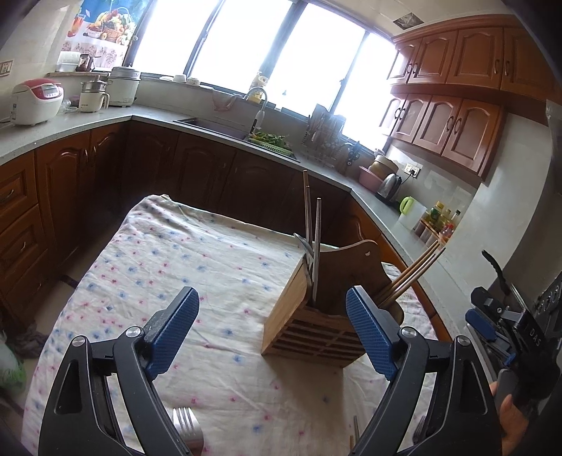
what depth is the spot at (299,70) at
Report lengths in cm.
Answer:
148.5 cm.
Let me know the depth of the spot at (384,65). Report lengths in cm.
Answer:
135.5 cm.
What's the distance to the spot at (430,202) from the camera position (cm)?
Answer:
118.9 cm.
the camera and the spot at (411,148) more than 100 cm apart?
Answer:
Yes.
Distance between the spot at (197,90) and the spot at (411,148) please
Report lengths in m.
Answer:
1.735 m.
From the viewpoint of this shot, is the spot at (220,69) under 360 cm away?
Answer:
Yes.
